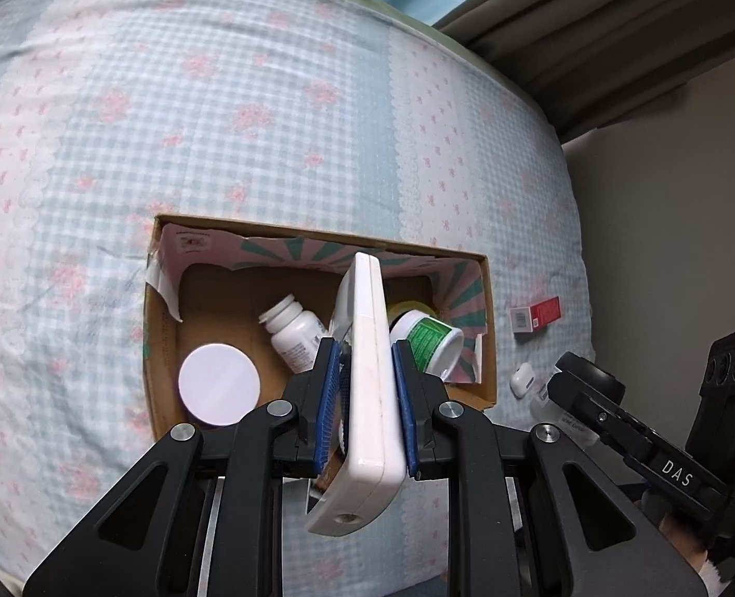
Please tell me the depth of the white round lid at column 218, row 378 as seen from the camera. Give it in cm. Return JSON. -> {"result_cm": 24.1}
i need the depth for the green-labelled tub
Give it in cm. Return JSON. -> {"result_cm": 30.4}
